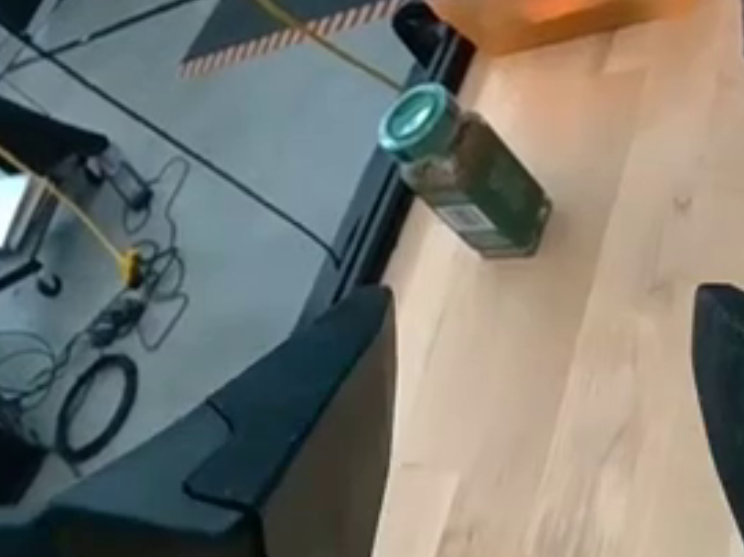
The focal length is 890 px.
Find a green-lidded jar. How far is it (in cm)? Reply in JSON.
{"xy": [465, 174], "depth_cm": 46.8}
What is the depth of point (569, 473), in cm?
40.7
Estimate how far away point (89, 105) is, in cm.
372.8
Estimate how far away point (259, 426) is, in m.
0.069
